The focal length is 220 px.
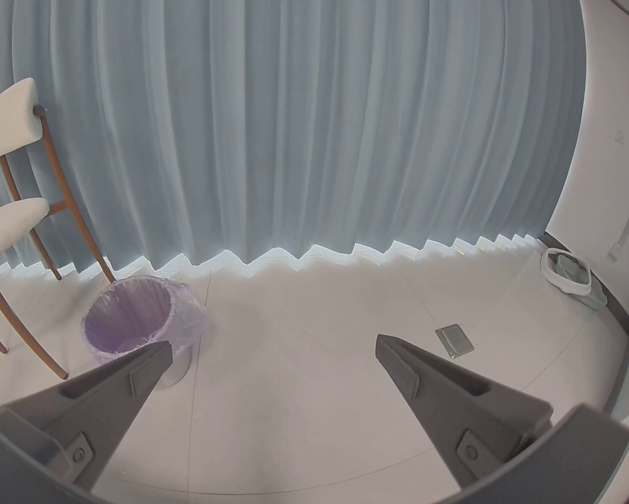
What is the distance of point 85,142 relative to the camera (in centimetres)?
42.3

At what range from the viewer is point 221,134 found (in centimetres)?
57.6

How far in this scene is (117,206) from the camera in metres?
0.610

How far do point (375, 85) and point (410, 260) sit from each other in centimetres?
74.4

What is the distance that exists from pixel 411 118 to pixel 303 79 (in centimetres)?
38.9

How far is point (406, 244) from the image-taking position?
110.1 centimetres

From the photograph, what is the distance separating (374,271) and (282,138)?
2.075ft

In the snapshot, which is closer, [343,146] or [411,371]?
[411,371]

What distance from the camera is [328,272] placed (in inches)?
35.40

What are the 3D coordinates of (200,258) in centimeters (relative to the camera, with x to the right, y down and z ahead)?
(-44.6, 3.0, 79.5)

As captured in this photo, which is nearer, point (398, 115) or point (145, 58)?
point (145, 58)

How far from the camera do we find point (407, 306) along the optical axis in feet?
2.630

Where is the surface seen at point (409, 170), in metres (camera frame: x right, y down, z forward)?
(0.358, -0.291, 0.774)

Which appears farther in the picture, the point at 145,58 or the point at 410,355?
the point at 145,58

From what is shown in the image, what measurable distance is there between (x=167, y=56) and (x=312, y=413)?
0.969 meters

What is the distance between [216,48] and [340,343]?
92.9 cm

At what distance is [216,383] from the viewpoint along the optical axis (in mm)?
494

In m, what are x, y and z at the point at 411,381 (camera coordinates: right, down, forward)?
(0.039, 0.050, 0.078)

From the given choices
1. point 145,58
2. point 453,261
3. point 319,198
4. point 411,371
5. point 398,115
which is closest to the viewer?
point 411,371

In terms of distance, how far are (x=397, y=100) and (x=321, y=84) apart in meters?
0.268

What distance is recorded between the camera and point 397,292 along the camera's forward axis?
0.854 meters

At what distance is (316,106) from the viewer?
0.570 metres

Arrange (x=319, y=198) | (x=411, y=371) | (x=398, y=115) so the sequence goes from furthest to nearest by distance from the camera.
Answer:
(x=319, y=198) → (x=398, y=115) → (x=411, y=371)
